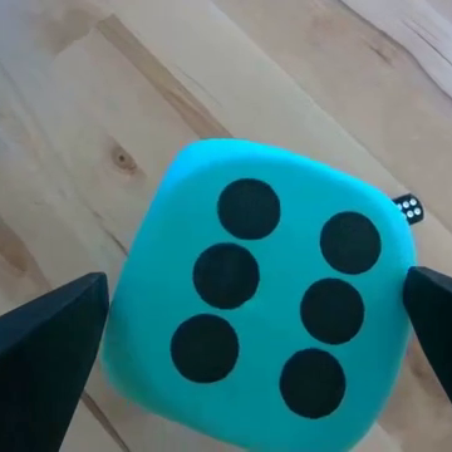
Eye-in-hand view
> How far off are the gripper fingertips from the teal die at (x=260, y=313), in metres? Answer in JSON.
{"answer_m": 0.007}
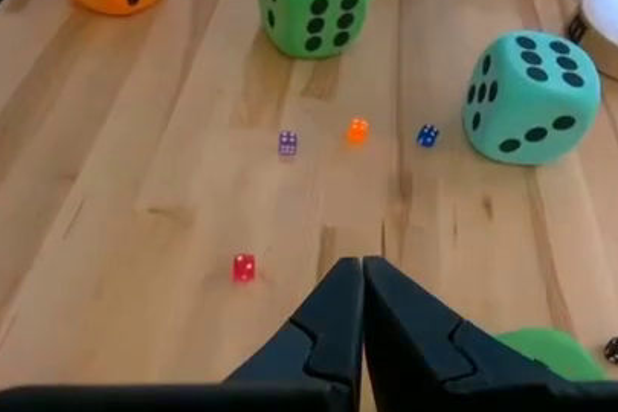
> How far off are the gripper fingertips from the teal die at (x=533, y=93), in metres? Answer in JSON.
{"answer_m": 0.308}
